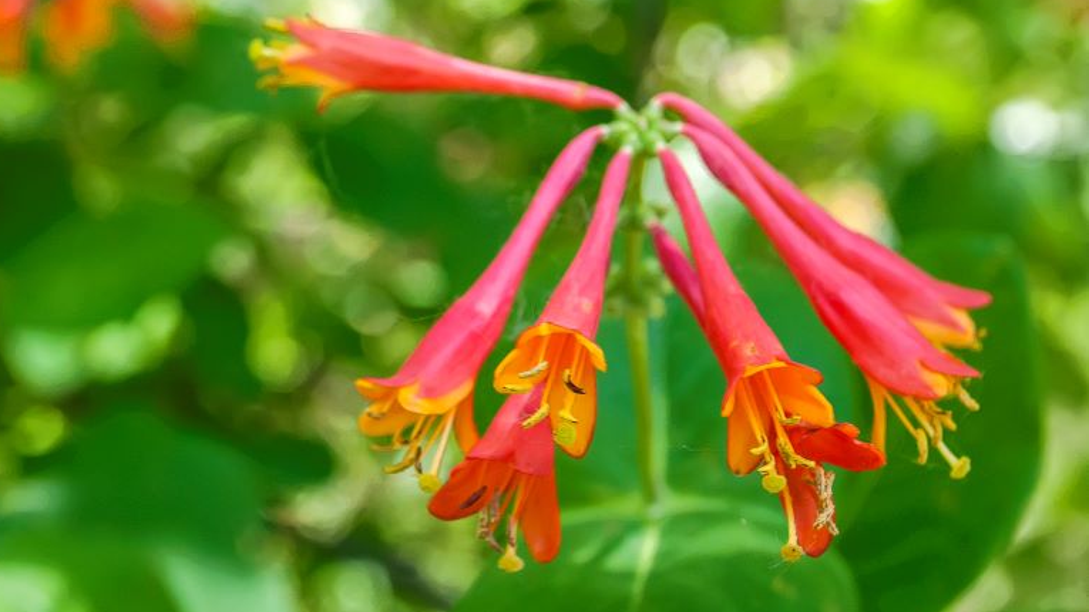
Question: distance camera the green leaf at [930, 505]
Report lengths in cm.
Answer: 24.3 cm

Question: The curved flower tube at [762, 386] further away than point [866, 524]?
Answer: No

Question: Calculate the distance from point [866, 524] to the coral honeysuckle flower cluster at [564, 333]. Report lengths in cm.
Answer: 6.1 cm

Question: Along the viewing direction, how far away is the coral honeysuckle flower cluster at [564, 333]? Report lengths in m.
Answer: 0.210 m

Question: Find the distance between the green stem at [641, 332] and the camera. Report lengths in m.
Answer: 0.224 m

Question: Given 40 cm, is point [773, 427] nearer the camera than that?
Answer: Yes

